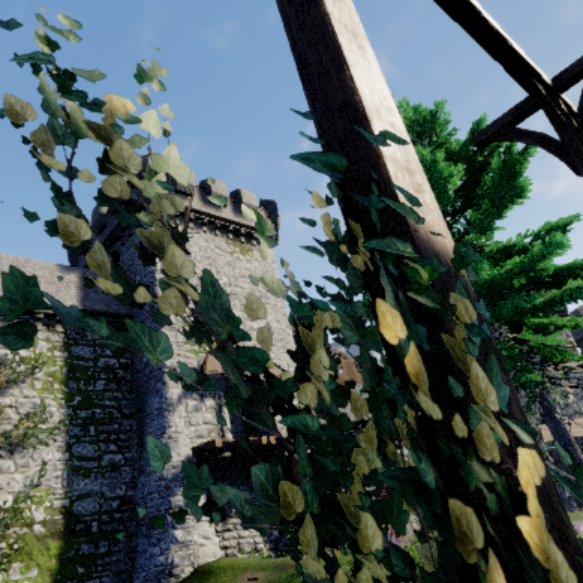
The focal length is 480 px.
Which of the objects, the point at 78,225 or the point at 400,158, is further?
the point at 400,158

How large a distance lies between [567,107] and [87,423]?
73.4 ft

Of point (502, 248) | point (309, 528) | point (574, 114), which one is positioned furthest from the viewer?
point (502, 248)

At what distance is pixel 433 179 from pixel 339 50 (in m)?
8.17

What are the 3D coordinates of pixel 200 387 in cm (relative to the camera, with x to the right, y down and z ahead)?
(-21, 22, 108)

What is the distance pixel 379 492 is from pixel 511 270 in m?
21.7

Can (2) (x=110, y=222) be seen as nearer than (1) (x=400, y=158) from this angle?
No

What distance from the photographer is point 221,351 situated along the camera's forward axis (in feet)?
3.96

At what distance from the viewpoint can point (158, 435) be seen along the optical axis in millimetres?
21951

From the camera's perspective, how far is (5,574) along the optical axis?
696 inches

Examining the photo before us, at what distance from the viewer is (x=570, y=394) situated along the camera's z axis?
29.0 ft

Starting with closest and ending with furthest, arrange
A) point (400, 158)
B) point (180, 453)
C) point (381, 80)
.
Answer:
1. point (400, 158)
2. point (381, 80)
3. point (180, 453)

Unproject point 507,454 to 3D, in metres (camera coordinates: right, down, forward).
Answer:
(0.63, 0.49, 1.47)

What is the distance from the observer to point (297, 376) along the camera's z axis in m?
1.37

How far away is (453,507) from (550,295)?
28.1ft

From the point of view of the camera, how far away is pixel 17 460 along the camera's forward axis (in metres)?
19.7

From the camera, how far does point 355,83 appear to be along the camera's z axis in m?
2.10

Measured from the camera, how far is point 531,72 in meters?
7.15

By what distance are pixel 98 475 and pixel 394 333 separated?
24.4 metres

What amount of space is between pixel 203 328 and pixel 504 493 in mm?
722

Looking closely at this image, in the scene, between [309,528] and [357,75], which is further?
[357,75]

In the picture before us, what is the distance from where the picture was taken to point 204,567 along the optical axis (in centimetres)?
1874

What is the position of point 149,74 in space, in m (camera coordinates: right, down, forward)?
(-0.46, -0.70, 1.52)
